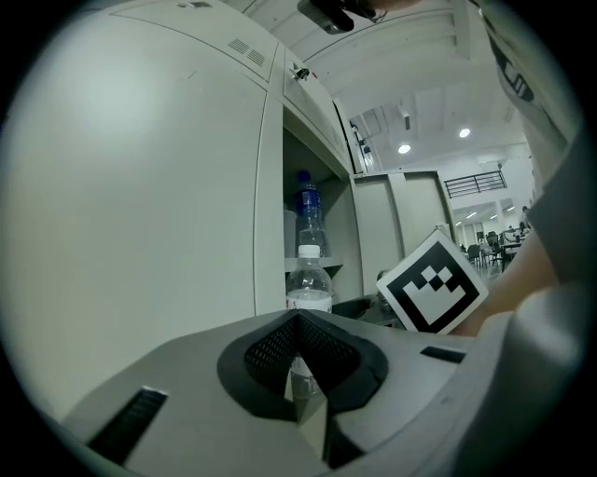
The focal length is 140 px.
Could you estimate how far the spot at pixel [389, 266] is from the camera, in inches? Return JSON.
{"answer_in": 11}
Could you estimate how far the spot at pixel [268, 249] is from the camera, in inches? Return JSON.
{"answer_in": 4}
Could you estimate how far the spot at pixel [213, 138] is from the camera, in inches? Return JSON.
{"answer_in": 3}
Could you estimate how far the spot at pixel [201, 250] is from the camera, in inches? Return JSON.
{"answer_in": 3}
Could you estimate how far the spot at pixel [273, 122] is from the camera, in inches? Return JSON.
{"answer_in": 5}
